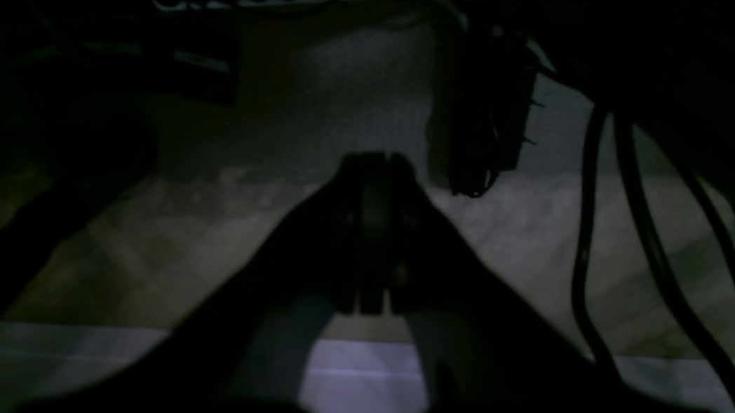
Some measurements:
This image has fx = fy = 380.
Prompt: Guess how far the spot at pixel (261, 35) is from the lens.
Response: 625 mm

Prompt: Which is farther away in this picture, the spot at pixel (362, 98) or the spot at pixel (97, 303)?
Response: The spot at pixel (97, 303)

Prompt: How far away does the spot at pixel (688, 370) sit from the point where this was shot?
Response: 1138 mm

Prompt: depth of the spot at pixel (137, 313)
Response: 1118 mm

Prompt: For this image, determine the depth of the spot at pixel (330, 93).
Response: 680 mm

